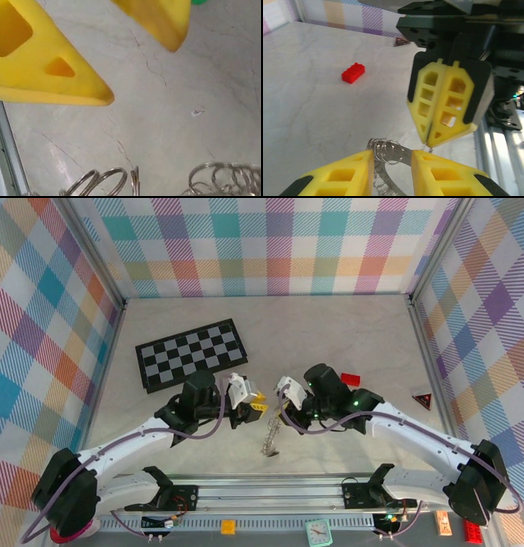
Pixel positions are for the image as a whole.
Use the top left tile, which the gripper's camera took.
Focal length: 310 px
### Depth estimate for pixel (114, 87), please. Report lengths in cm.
Maybe 28.9cm.

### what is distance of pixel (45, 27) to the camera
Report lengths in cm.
I'd estimate 6.8cm.

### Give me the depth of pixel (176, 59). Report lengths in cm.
The camera is 28.4cm from pixel (176, 59).

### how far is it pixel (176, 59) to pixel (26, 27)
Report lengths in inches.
Around 8.9in, point to point.

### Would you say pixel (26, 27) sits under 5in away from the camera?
yes

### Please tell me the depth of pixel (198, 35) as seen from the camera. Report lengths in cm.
Depth: 28.8cm.

